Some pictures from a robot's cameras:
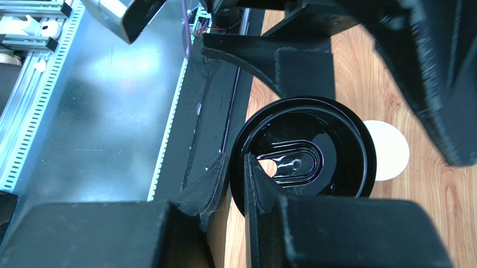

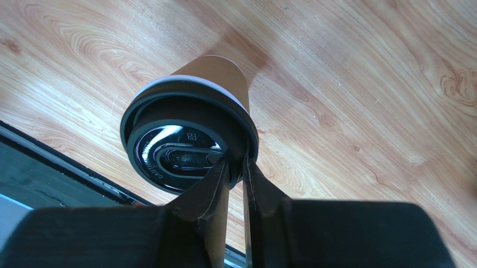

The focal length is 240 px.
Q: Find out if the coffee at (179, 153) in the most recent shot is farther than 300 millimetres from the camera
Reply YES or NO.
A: NO
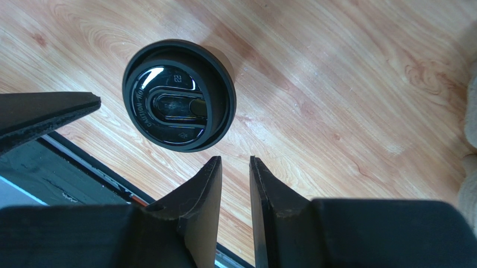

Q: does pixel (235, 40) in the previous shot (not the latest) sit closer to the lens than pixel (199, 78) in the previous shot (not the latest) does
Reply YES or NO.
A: NO
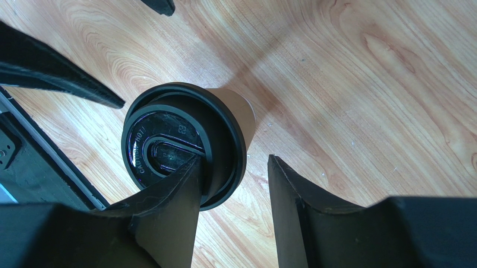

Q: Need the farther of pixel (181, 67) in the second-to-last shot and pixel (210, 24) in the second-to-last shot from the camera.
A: pixel (210, 24) in the second-to-last shot
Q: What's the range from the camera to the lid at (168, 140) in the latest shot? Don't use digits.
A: one hundred forty-three millimetres
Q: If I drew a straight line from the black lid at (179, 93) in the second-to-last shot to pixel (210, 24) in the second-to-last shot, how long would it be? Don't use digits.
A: one hundred twenty-one millimetres
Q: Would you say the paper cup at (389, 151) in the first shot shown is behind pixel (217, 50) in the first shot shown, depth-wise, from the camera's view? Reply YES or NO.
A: YES
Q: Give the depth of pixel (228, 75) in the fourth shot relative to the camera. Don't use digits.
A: two hundred twenty-nine millimetres
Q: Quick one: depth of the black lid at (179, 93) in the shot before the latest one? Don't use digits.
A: one hundred sixty-four millimetres
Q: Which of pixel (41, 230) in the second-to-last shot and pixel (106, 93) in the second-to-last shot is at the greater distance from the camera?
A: pixel (106, 93) in the second-to-last shot
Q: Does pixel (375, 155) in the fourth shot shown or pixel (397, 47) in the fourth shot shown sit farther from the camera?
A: pixel (375, 155) in the fourth shot shown
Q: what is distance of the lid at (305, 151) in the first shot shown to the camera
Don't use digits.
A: one hundred fifty-three millimetres
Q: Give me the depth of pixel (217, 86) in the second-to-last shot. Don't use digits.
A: one hundred sixty-nine millimetres
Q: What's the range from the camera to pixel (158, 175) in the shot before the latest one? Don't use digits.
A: three hundred fifty-six millimetres
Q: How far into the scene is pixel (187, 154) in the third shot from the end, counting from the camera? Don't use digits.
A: one hundred forty-six millimetres
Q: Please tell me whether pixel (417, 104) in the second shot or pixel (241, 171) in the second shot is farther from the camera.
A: pixel (417, 104) in the second shot
